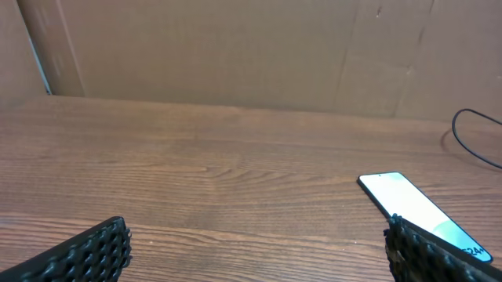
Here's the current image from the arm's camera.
Input: Distance, please: fingertips to the phone. Spell it out.
Output: Thirty-three centimetres
